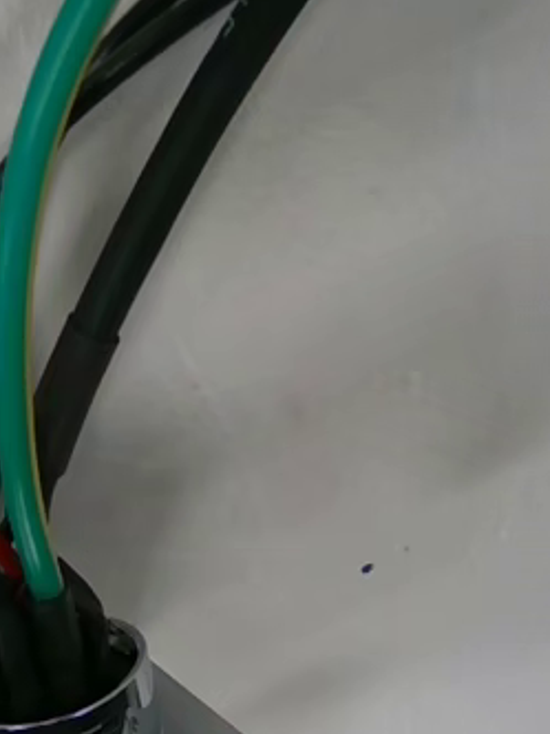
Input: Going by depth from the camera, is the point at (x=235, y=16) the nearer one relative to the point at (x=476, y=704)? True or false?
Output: true
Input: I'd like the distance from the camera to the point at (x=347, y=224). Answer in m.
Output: 0.086
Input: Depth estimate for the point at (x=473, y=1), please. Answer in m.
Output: 0.078
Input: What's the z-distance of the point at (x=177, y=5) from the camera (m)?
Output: 0.070
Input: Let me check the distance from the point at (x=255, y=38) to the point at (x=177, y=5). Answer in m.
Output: 0.007
